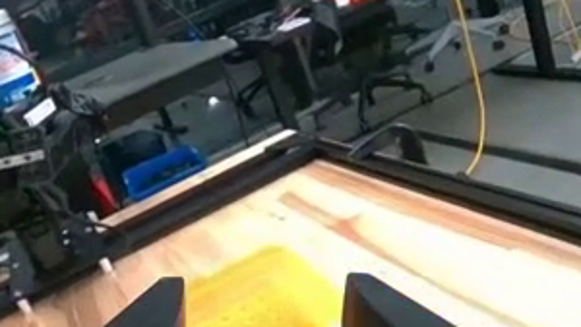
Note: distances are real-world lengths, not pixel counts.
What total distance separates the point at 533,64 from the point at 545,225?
11.073ft

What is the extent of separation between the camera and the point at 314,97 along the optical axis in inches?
145.54

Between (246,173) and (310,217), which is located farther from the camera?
(246,173)

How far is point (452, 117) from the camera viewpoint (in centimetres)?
341.2

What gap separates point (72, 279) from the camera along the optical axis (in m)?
0.735

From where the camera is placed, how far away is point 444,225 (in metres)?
0.578

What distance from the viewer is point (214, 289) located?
1.709ft

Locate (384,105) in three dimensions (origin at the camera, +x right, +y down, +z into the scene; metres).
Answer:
(0.539, -0.340, 3.861)

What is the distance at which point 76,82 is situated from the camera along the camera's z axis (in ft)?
4.619

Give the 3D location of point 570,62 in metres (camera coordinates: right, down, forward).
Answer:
(1.438, -0.520, 3.523)

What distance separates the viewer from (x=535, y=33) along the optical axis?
11.133 feet

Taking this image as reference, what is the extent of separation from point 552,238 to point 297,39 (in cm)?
221.0

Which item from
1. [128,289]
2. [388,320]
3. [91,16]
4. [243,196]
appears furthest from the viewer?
[91,16]

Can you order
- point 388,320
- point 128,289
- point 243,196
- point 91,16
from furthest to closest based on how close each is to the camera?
1. point 91,16
2. point 243,196
3. point 128,289
4. point 388,320

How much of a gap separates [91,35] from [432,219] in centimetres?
313.6

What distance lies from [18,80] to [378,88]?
2913 mm

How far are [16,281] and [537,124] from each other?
2688mm

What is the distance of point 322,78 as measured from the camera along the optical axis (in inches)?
147.12

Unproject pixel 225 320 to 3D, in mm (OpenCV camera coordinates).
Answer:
(-55, 131, 515)

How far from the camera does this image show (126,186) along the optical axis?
3.579 m

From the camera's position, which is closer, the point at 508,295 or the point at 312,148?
the point at 508,295

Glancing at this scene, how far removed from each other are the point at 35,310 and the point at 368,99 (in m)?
3.353
